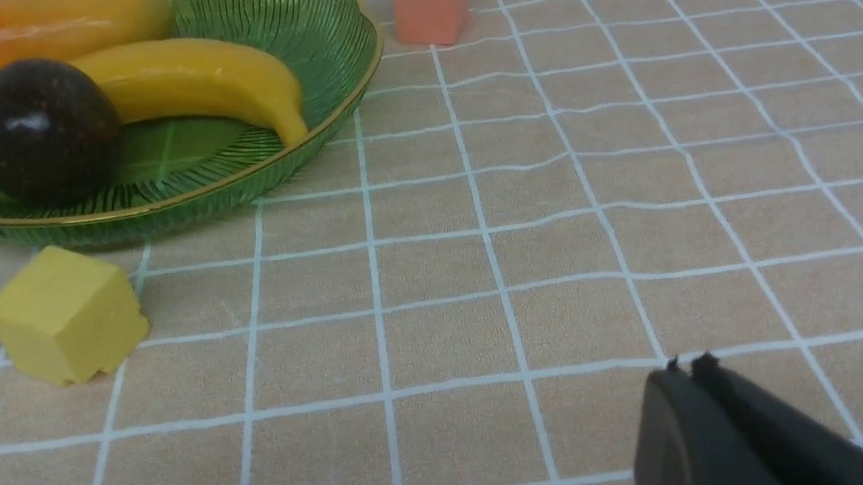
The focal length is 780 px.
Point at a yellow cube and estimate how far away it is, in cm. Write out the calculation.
Position in the image: (66, 321)
Opposite edges: (22, 269), (116, 368)
Span in pixels = sqrt((116 - 22)**2 + (368 - 269)**2) = 137 px
Real span ~ 4.8 cm
Distance from the camera = focal length * real span / span in pixels = 780 * 4.8 / 137 = 27.3 cm
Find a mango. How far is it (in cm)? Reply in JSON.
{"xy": [63, 17], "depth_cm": 38.4}
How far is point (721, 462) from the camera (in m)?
0.09
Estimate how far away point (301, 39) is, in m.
0.44
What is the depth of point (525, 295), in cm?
29.8
